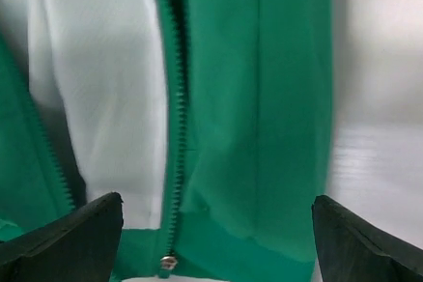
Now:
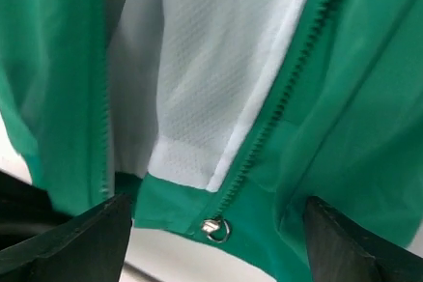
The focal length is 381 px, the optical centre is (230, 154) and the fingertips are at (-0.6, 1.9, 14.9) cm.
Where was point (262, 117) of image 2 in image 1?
[171, 152]
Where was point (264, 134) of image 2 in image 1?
[179, 166]
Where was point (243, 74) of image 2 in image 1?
[143, 122]
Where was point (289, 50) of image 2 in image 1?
[169, 92]
